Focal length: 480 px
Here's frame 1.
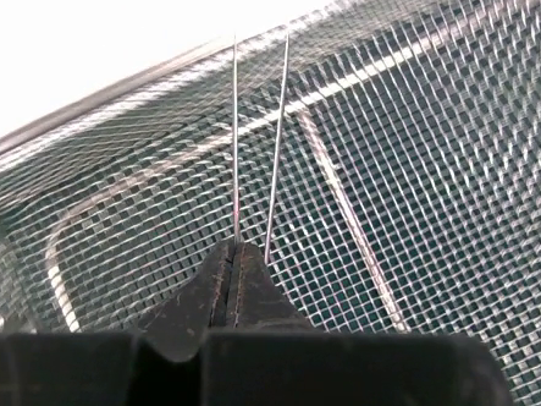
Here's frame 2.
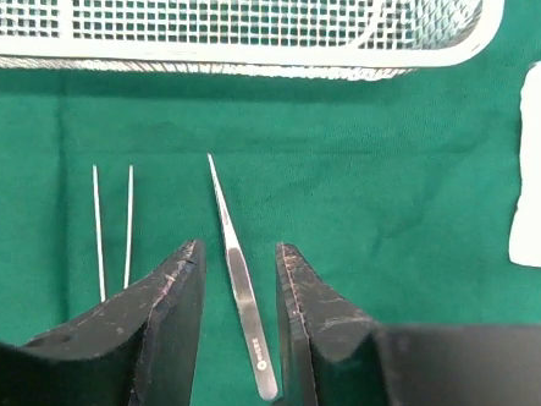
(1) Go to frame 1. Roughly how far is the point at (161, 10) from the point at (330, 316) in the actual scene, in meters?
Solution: Looks like 0.176 m.
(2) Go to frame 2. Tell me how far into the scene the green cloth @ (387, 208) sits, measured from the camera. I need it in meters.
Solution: 0.261 m from the camera.
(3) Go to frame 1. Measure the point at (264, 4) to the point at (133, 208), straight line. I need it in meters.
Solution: About 0.121 m, straight-line.
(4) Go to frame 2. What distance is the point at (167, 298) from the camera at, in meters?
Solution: Roughly 0.097 m from the viewpoint.
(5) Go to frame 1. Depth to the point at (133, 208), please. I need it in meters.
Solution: I'd estimate 0.243 m.
